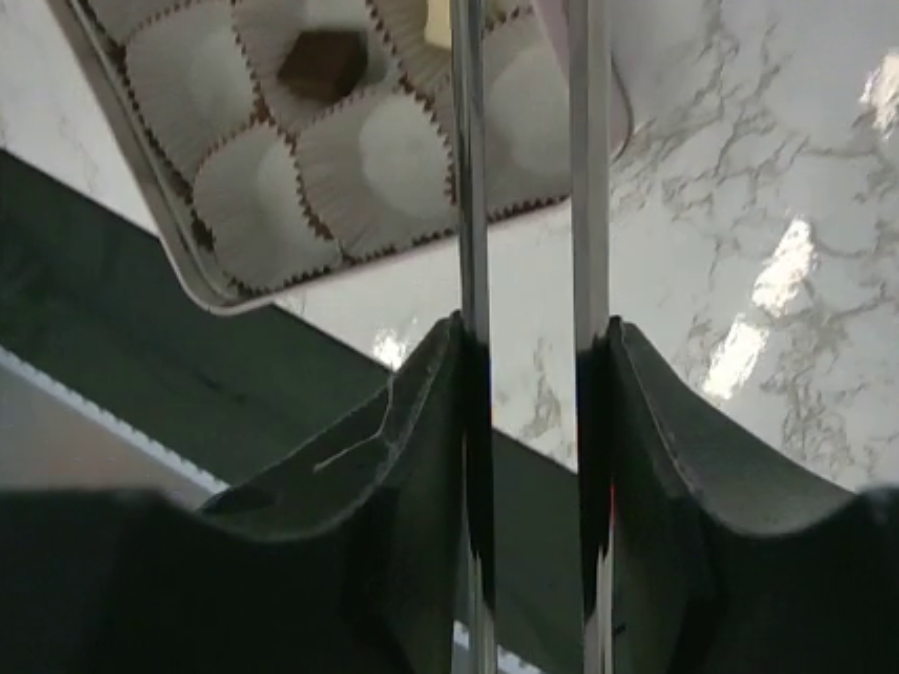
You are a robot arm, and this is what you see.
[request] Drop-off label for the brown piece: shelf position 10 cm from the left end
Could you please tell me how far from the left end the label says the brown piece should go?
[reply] 10 cm
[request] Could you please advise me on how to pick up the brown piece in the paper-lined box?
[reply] Grip it gently by its sides so that you don't squash it or tear the paper cup around it.
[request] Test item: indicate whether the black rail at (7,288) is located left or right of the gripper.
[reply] Left
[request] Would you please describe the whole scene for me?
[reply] A box lined with fluted paper cups sits on a white, grey-veined marble-look surface, and a brown piece and a pale yellow piece can be seen in it. Several of the cups in view are empty. Two upright metallic gripper fingers with dark mounts reach across the view, and a dark green area lies beyond the edge of the surface.
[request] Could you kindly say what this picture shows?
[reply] It shows a gripper's two fingers over a marble-look surface, next to a box of mostly empty paper cups with what look like chocolates in it.
